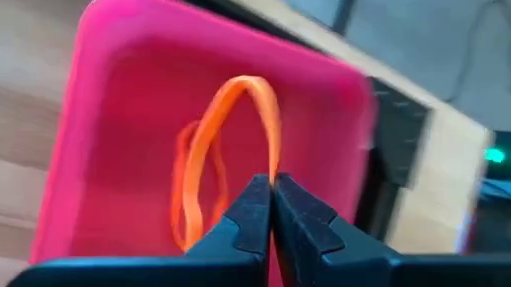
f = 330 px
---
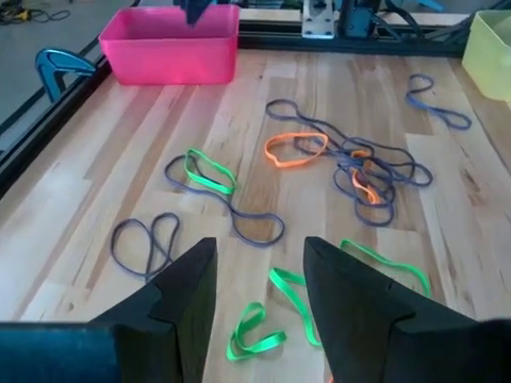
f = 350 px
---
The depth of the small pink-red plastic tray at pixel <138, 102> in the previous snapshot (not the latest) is 0.167 m.
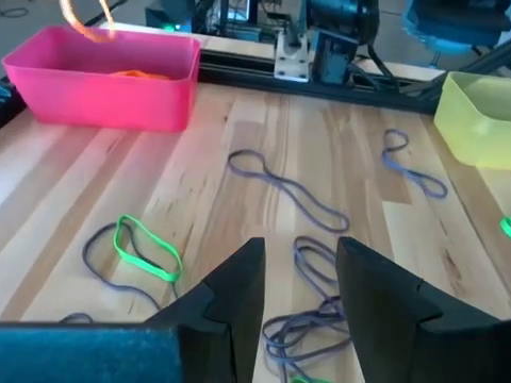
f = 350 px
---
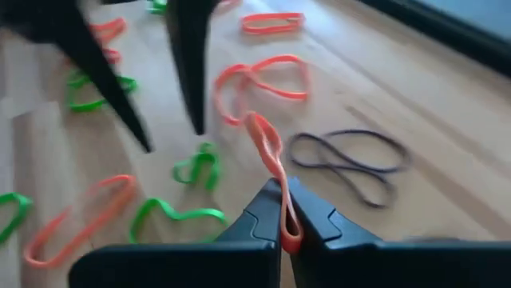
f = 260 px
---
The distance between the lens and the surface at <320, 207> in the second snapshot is 0.323 m.
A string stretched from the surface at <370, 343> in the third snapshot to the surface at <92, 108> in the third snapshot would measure 0.384 m.
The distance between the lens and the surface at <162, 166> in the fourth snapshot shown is 0.206 m.
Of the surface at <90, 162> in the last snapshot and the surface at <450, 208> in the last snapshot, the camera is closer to the surface at <450, 208> in the last snapshot.
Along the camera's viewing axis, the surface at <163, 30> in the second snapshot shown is 0.524 m out.
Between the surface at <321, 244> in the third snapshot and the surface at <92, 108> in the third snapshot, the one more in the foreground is the surface at <321, 244> in the third snapshot.
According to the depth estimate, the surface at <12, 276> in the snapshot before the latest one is 0.253 m from the camera.
